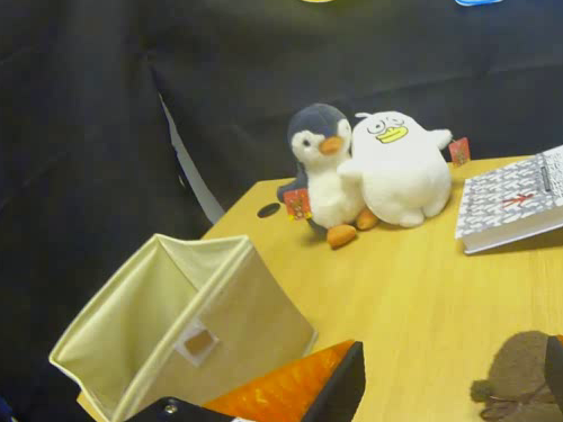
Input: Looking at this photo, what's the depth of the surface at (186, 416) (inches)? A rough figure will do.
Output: approximately 4 in
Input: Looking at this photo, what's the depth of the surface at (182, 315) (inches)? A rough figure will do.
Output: approximately 12 in
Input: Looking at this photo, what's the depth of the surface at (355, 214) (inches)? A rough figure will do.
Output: approximately 23 in
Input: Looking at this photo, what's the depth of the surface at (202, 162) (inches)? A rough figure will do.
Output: approximately 46 in
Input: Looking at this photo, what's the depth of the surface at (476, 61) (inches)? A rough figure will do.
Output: approximately 25 in
